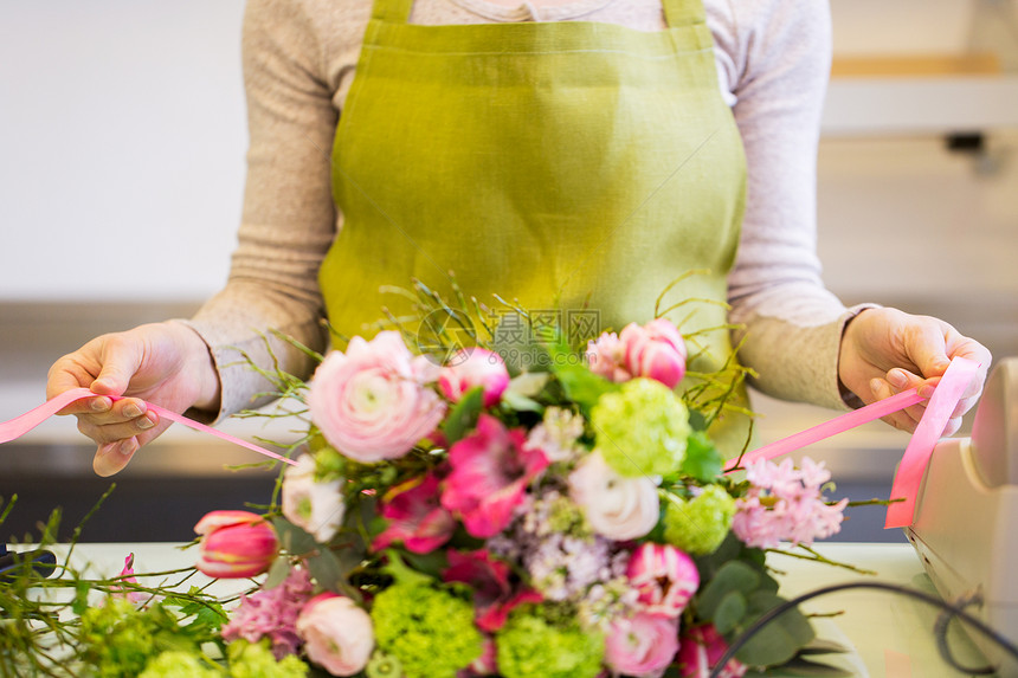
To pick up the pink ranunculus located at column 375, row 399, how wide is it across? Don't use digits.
three inches
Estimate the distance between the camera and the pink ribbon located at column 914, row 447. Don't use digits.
thirty-two inches
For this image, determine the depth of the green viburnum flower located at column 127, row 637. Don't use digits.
twenty-five inches
